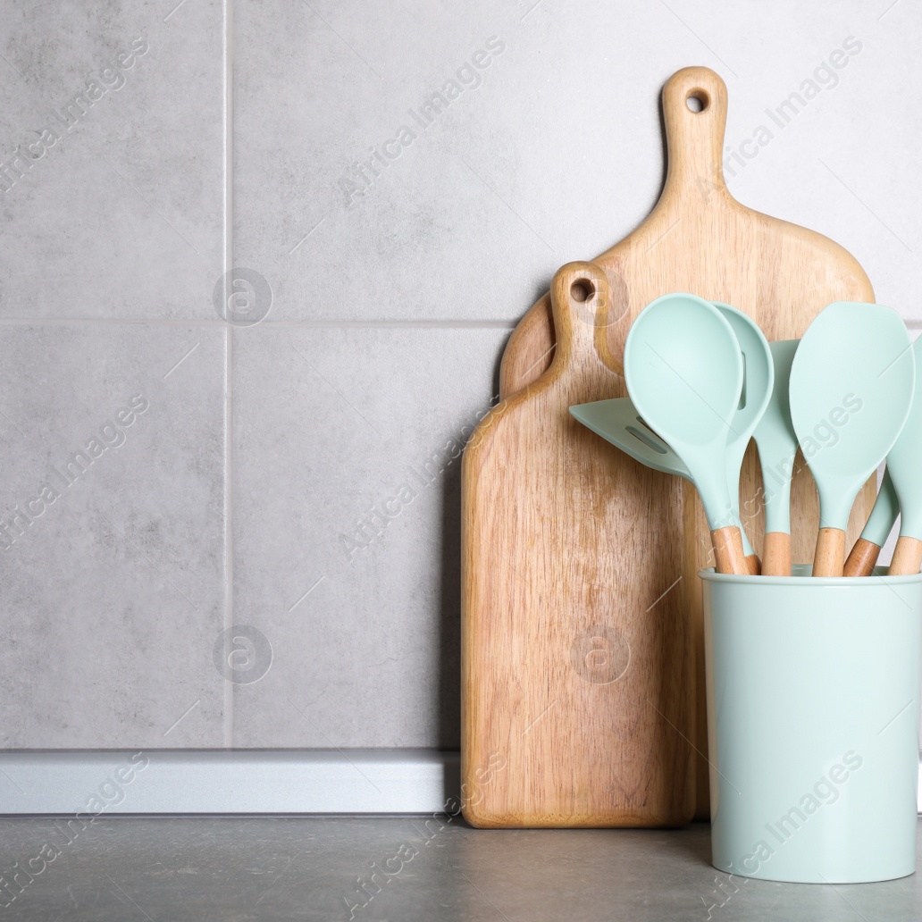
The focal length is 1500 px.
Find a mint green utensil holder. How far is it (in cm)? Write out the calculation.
Position in the image: (812, 724)
Edge pixels: (807, 566), (815, 881)
Size in the image = √((815 - 807)² + (881 - 566)²) = 315 px
Physical size ≈ 17.0 cm
Distance from the camera = focal length · physical size / size in the image = 1500 · 17.0 / 315 = 81.0 cm
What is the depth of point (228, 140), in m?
0.994
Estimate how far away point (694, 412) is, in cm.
85.6
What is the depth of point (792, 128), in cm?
99.8
